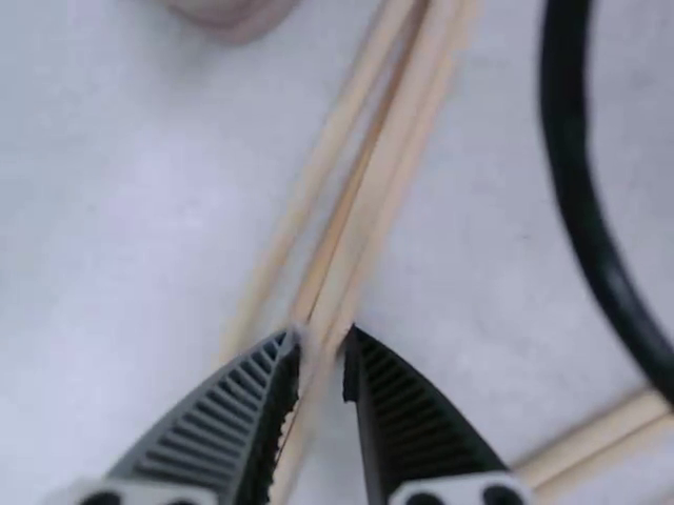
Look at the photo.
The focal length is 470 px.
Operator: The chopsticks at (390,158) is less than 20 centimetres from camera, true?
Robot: yes
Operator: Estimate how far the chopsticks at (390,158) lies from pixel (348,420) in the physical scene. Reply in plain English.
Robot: That's roughly 7.9 centimetres.
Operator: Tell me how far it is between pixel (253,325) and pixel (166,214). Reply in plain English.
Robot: 4.3 centimetres
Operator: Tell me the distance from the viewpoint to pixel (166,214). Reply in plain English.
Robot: About 14.1 centimetres from the camera.
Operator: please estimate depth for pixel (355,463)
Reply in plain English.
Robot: Approximately 15.2 centimetres.
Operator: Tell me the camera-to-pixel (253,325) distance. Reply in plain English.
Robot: Approximately 14.9 centimetres.
